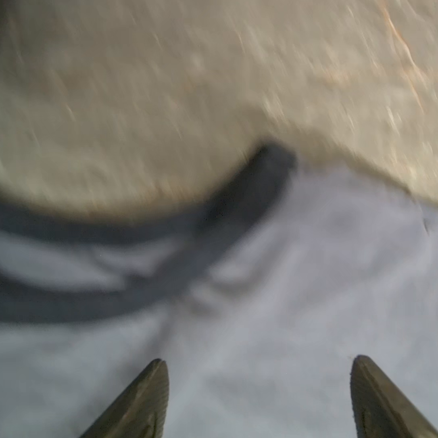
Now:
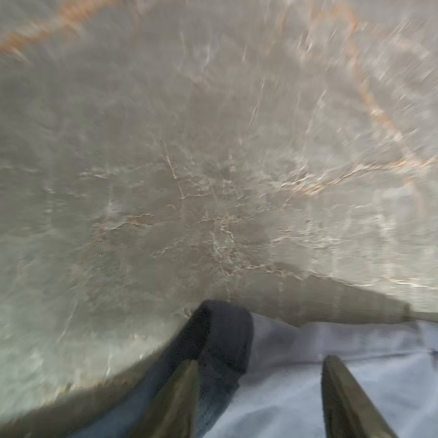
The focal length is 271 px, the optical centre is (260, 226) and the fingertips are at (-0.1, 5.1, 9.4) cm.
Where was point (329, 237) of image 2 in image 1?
[350, 117]
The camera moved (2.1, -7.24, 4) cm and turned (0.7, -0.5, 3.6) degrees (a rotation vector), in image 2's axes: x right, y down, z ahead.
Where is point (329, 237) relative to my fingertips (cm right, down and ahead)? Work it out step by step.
Same point in image 1: (350, 117)
Lens distortion: small, but non-square pixels can throw off triangulation
Estimated depth ~ 13.6 cm
Right of the camera = (x - centre x) * depth / focal length = (329 - 260) * 13.6 / 271 = 3.5 cm
Down from the camera = (y - centre y) * depth / focal length = (237 - 226) * 13.6 / 271 = 0.6 cm
From the fingertips = (right, down, depth) - fingertips = (3.5, 0.6, 13.6) - (-0.1, 5.1, 9.4) = (3.6, -4.5, 4.2) cm
Between the fingers? no
